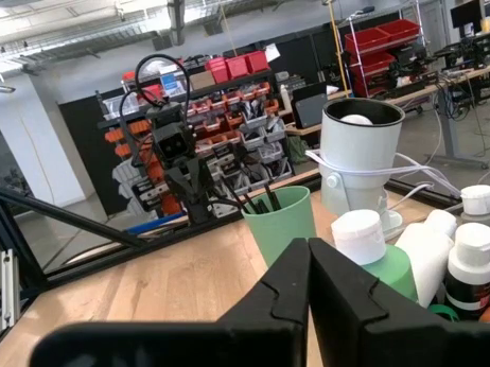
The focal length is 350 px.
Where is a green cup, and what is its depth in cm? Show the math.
Location: (285, 224)
Opposite edges: (254, 236), (311, 209)
Size in the image = √((311 − 254)² + (236 − 209)²) = 63 px
True size ≈ 7.5 cm
Depth = focal length × true size ÷ size in the image = 350 × 7.5 ÷ 63 = 41.7 cm
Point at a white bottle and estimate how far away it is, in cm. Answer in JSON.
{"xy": [472, 264], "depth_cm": 26.7}
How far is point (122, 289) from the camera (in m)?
0.604
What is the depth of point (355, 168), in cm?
45.6
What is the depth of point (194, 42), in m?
4.784
